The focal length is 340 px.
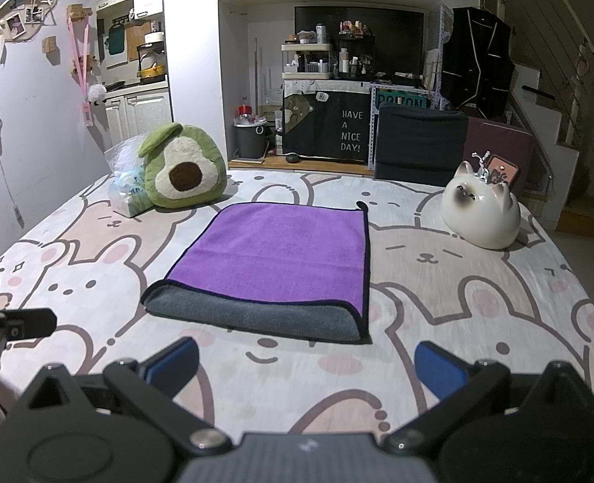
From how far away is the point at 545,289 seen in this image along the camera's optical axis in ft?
1.410

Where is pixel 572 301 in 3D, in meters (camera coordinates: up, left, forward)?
(-0.088, -0.445, 0.400)

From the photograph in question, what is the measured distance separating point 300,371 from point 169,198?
1.523ft

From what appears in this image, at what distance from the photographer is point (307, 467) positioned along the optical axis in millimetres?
47

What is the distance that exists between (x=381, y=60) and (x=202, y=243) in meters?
2.248

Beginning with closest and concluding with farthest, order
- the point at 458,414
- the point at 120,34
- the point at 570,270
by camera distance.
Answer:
the point at 458,414 < the point at 570,270 < the point at 120,34

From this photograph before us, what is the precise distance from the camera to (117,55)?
8.314 feet

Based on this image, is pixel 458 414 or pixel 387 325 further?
pixel 387 325

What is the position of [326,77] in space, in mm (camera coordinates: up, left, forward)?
(1104, -188, 2060)

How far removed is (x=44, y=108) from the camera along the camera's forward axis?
2.863 feet

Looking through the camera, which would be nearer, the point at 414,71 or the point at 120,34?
the point at 414,71

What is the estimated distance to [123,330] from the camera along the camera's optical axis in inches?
15.31

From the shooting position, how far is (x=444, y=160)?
4.240 ft

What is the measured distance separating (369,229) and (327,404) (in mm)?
355

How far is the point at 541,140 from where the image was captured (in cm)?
177.6

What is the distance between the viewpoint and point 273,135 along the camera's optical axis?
2.512 m

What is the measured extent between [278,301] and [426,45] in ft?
7.922

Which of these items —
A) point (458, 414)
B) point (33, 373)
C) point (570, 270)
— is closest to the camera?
point (458, 414)

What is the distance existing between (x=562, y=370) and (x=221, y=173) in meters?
0.686

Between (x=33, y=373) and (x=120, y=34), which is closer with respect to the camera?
(x=33, y=373)

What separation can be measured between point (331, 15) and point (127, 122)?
1.806m

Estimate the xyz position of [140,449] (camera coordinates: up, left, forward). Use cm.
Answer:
(-3.7, 2.9, 4.7)

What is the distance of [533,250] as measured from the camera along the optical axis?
527 millimetres
